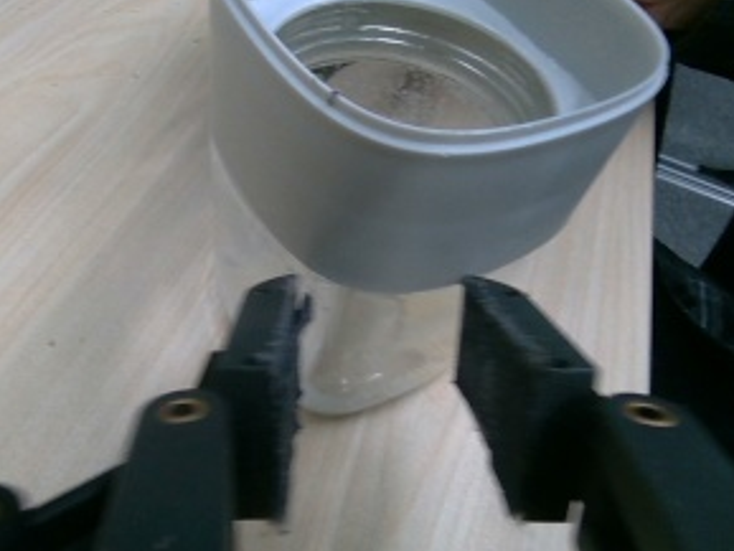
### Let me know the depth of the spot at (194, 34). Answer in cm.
24.8 cm

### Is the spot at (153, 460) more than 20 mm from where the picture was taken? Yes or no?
yes

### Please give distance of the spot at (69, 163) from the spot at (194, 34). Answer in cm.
9.5 cm

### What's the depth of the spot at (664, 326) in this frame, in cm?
30.3 cm

